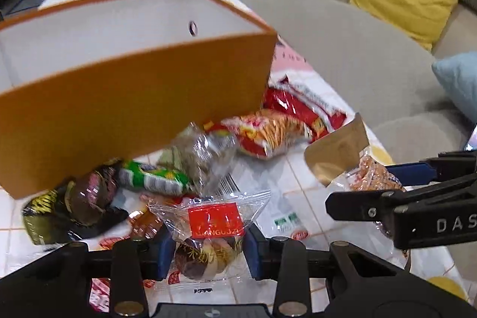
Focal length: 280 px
The width across the green packet @ (x=155, y=178) works out to 2.2 cm.
The span of the red label @ (x=211, y=221) along its longest direction is 2.6 cm.
The distance separating the green packet @ (x=155, y=178) and the red label @ (x=211, y=221) is roughly 9.9 cm.
Between the red label @ (x=211, y=221) and the green packet @ (x=155, y=178), the lens is nearest to the red label.
The orange box @ (x=74, y=85) sits 18.3 cm from the camera.
